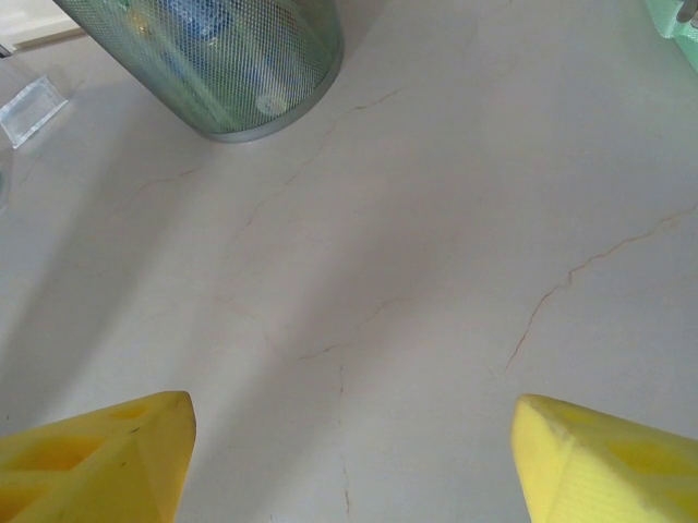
The bin @ (218, 60) is how far from pixel (541, 117)?
A: 45cm
B: 28cm

B

What's the distance from my viewpoint to the bin @ (218, 60)?
A: 36cm
B: 19cm

A

Guess how far pixel (562, 119) is from the lens.
A: 11cm
B: 20cm
C: 36cm

C

which is nearer, pixel (311, 353) or pixel (206, 263)
A: pixel (206, 263)
B: pixel (311, 353)

B

